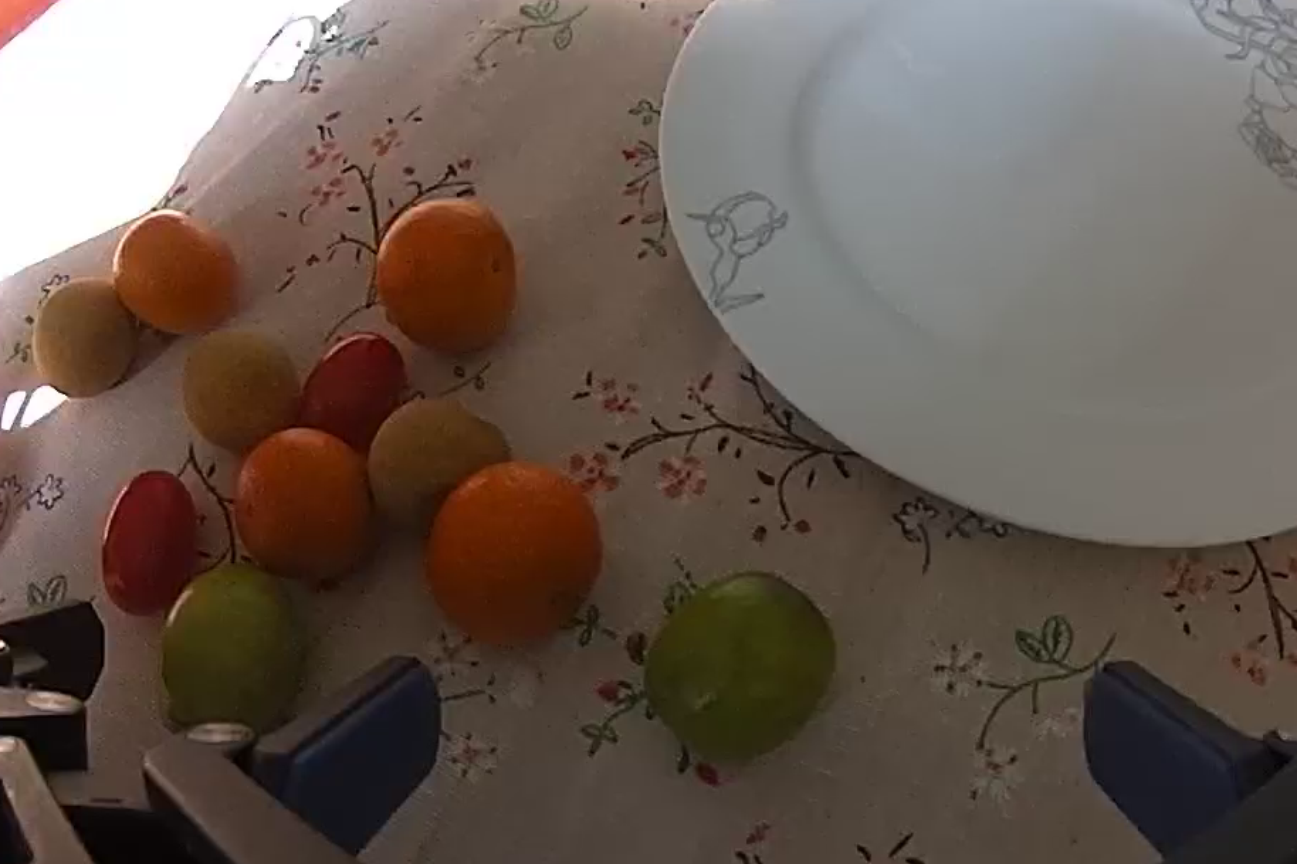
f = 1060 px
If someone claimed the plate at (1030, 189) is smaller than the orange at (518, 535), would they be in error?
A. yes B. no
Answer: A
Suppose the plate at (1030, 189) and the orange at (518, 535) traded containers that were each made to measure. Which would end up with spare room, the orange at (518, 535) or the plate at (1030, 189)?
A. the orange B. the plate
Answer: A
